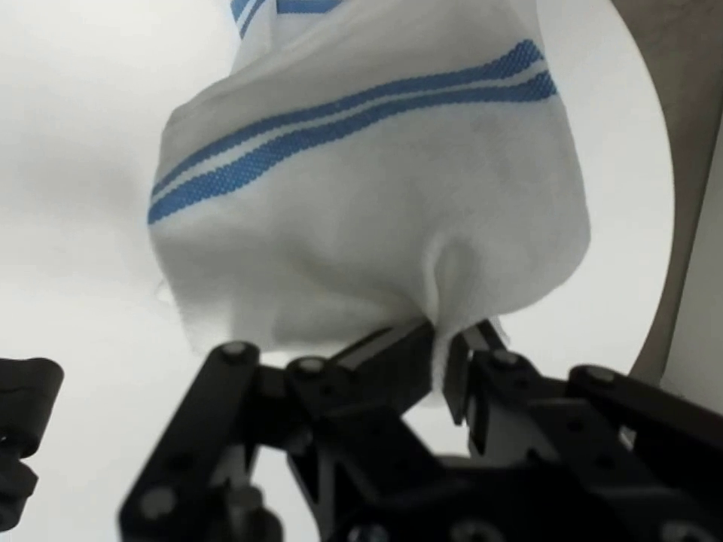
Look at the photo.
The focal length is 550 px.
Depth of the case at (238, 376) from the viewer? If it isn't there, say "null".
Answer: null
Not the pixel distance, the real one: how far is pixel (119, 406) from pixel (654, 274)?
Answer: 54.8 cm
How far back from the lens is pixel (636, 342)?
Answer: 60.2 cm
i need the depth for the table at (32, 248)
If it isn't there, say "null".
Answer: 44.8 cm
